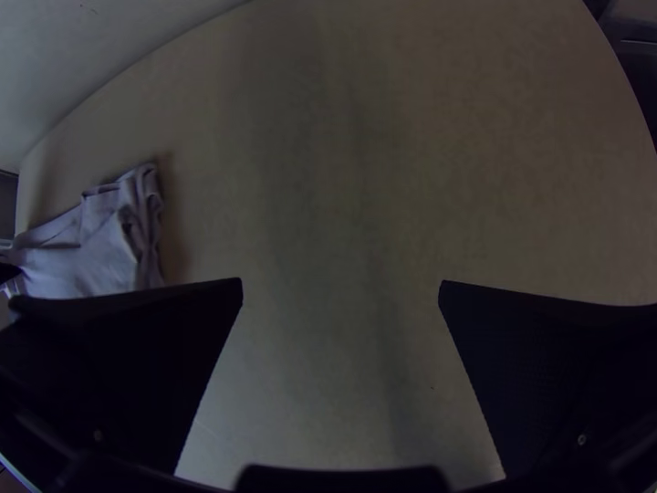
How long would a straight line from the spot at (312, 361) to the spot at (510, 302) be?
A) 50.7 centimetres
B) 23.3 centimetres
Answer:
B
How long would a straight line from the spot at (357, 250) to the spot at (301, 456) be?
A) 22.6 centimetres
B) 11.2 centimetres
Answer:
A
How long would a straight line from the spot at (132, 29) to the spot at (380, 380) be?
A) 16.3 centimetres
B) 24.6 centimetres
C) 37.0 centimetres
D) 55.8 centimetres
Answer:
D
Which of the two, the spot at (274, 127) or the spot at (510, 302), is further from the camera?
A) the spot at (510, 302)
B) the spot at (274, 127)
Answer:
B
